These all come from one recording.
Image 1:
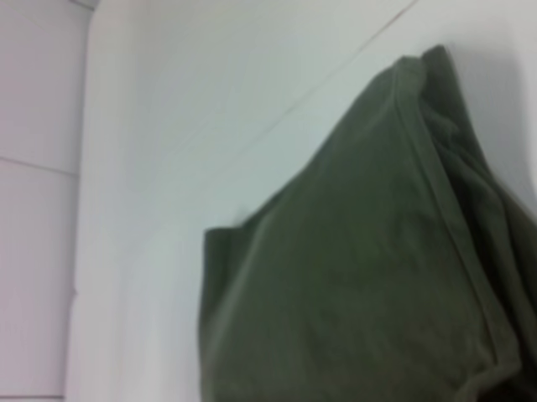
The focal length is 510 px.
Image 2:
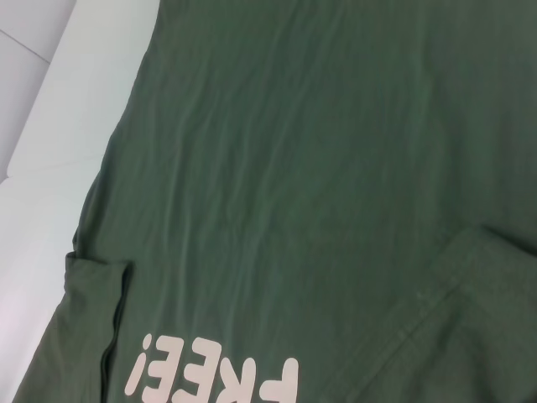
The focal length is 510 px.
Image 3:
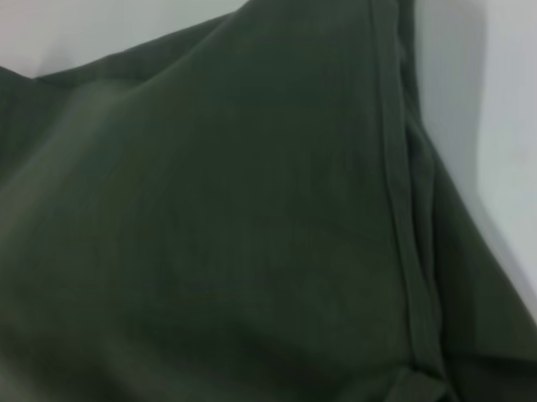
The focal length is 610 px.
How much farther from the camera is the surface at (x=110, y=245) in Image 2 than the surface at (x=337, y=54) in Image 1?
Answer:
15.0 cm
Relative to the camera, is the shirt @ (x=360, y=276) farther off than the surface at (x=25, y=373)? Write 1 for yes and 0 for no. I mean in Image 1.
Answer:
0
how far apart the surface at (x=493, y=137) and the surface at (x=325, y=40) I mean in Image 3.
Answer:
Roughly 7.3 cm
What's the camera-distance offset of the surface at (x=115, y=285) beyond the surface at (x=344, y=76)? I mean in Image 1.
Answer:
Roughly 31.3 cm
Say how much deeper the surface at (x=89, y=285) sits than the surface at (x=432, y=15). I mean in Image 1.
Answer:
Roughly 46.1 cm
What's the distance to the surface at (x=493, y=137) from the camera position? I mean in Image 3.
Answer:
Roughly 23.2 cm
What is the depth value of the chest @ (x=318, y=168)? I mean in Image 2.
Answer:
Roughly 39.4 cm
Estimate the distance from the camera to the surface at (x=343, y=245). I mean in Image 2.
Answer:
Roughly 35.0 cm
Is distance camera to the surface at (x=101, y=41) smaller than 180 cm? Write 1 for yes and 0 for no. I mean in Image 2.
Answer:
1
